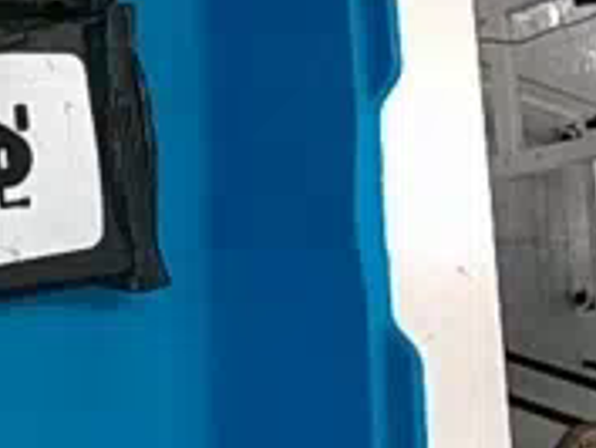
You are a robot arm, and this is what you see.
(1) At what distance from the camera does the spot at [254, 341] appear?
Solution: It's about 25.9 centimeters away.
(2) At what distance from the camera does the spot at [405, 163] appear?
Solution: It's about 38.1 centimeters away.
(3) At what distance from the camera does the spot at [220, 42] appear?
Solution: It's about 27.7 centimeters away.
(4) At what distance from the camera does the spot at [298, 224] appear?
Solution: It's about 25.2 centimeters away.
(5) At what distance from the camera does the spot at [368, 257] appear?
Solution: It's about 23.9 centimeters away.
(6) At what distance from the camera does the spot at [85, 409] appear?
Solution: It's about 23.2 centimeters away.
